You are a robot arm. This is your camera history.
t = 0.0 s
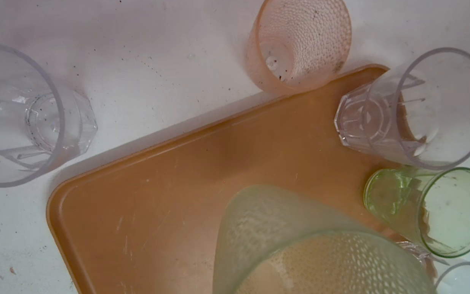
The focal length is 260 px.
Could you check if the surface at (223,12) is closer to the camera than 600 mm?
Yes
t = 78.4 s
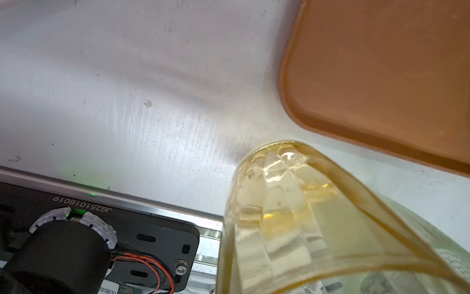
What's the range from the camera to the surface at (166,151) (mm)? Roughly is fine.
190 mm
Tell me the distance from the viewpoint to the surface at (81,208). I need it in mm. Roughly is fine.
189 mm
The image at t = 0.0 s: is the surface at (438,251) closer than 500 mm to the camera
Yes
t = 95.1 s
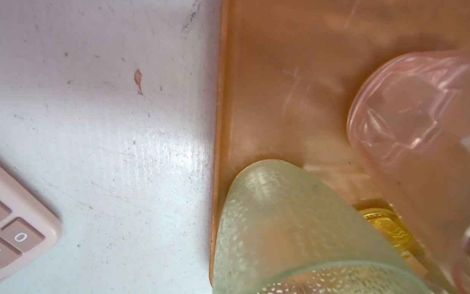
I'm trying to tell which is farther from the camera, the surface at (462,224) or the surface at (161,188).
The surface at (161,188)
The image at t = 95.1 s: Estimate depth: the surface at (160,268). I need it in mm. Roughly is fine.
173 mm
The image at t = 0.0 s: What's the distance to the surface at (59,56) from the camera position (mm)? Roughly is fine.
235 mm
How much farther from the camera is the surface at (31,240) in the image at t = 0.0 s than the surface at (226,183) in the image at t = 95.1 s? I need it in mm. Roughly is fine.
89 mm
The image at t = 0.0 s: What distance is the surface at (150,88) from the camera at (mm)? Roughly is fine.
252 mm
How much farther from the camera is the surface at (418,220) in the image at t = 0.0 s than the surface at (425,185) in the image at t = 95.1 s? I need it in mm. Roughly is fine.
135 mm
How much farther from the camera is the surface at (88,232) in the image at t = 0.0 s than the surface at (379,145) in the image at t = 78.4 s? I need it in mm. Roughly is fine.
45 mm
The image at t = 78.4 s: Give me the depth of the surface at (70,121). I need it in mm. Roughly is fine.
175 mm
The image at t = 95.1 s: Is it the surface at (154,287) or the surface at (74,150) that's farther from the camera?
The surface at (154,287)
